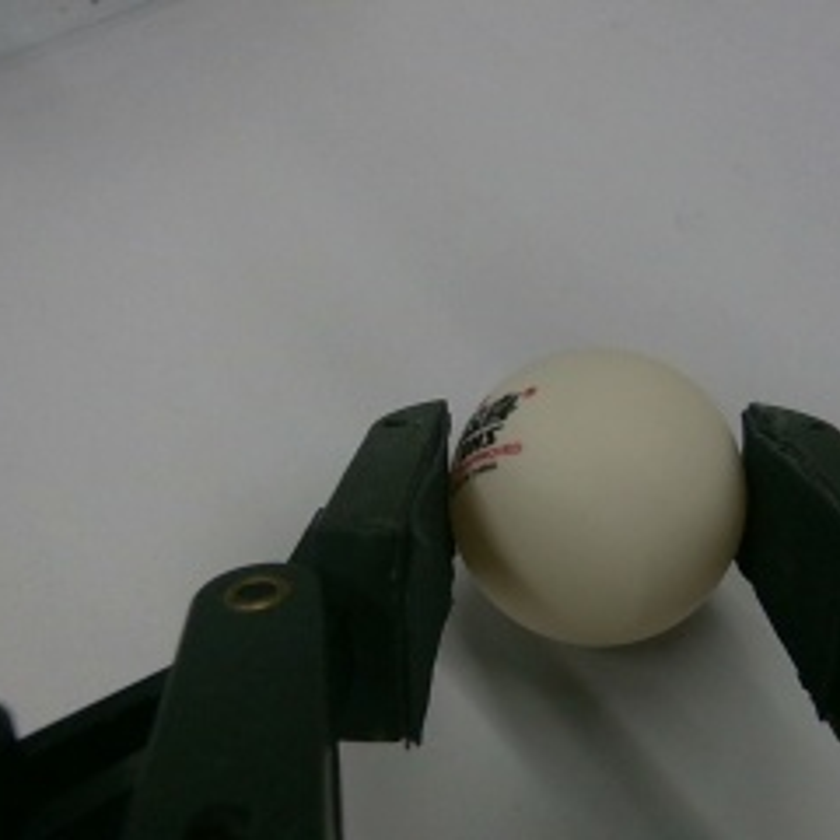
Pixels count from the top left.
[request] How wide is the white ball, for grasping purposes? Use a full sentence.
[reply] The true width of the white ball is 3.2 cm.
